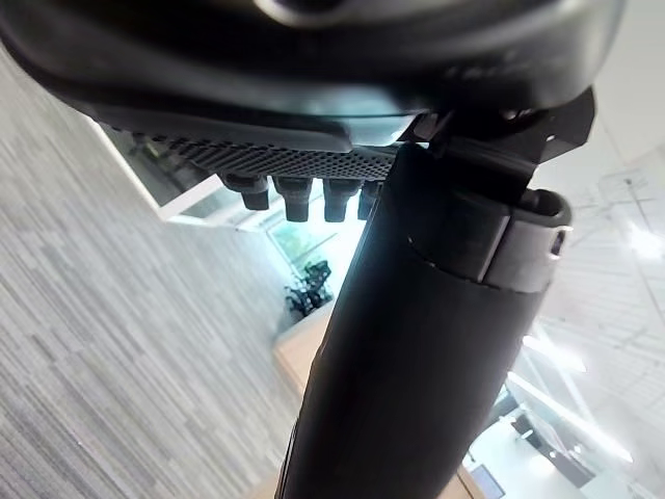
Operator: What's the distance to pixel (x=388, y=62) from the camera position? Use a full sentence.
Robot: The distance from the camera to pixel (x=388, y=62) is 39mm.
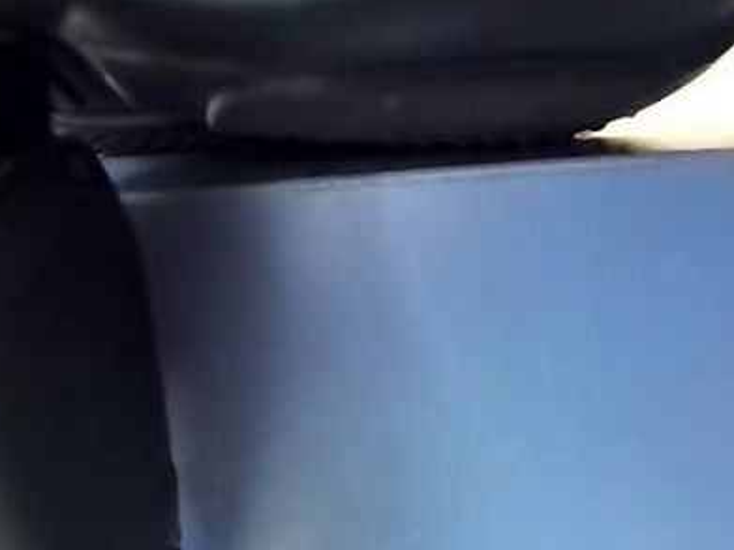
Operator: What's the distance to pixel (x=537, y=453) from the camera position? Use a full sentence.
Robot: The distance from the camera to pixel (x=537, y=453) is 76mm.
